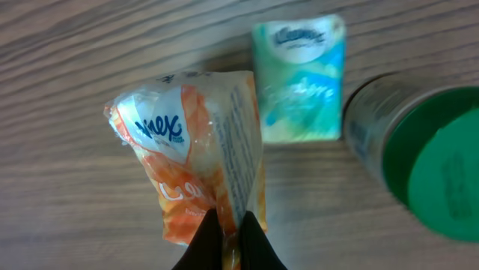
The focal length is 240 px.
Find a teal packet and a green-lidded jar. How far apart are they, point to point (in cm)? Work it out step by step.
Teal packet: pixel (298, 46), depth ≈ 13.5 cm
Green-lidded jar: pixel (412, 117), depth ≈ 11.2 cm
Difference in the image plane ≈ 6.3 cm
Depth difference = 13.5 - 11.2 = 2.3 cm
Total distance = √(difference in the image plane² + depth difference²) = √(6.3² + 2.3²) = 6.7 cm
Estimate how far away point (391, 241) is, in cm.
21.1
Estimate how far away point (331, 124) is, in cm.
15.0
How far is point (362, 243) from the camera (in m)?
0.214
